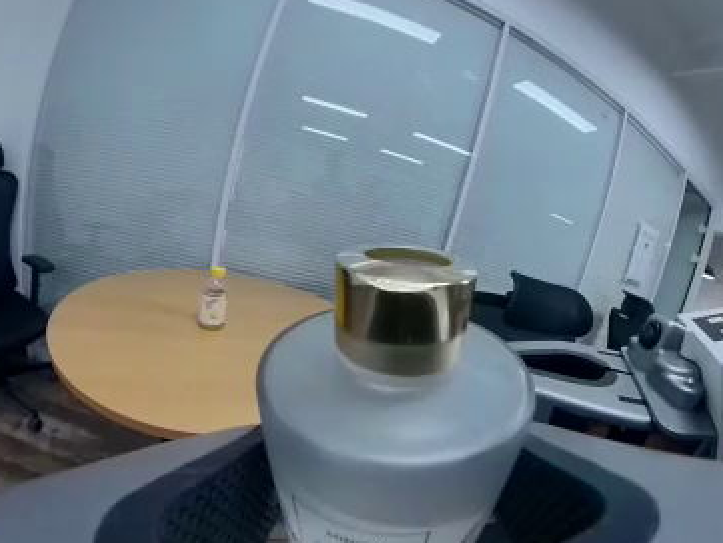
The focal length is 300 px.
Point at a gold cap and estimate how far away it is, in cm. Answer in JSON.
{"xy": [403, 309], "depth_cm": 4.9}
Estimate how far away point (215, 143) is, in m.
1.142
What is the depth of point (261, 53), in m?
1.080
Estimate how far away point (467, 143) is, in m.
1.438
